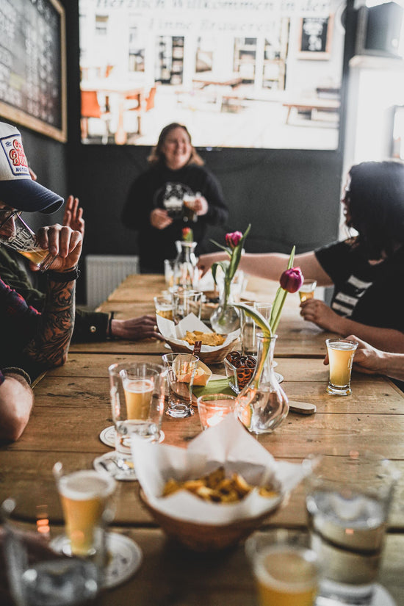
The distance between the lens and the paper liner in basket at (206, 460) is 1.147 m.
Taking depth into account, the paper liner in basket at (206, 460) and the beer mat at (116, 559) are 0.187 m apart.
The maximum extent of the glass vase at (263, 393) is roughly 0.165 m.
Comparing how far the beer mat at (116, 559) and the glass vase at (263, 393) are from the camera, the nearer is the beer mat.
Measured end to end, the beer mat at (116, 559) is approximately 0.115 m.
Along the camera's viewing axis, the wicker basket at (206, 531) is 0.987 m out.
